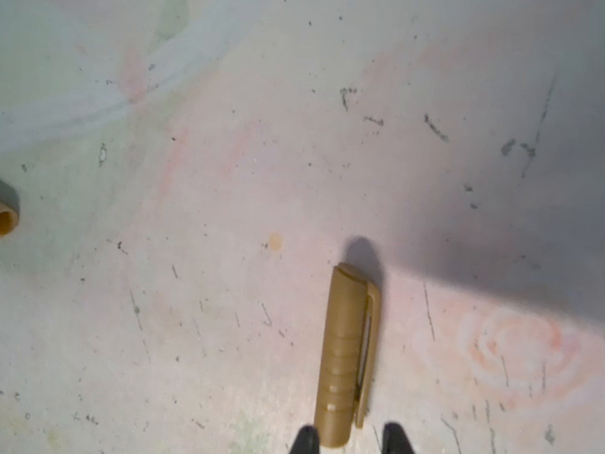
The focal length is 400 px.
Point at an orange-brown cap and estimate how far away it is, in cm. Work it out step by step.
Pixel: (345, 356)
Opposite edges: (338, 448), (359, 270)
Size in pixels = sqrt((359 - 338)^2 + (448 - 270)^2) = 179 px
Actual size: about 6.2 cm
Depth = focal length * actual size / size in pixels = 400 * 6.2 / 179 = 13.9 cm
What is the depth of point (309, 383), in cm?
14.9
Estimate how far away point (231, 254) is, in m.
0.154
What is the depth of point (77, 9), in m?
0.164
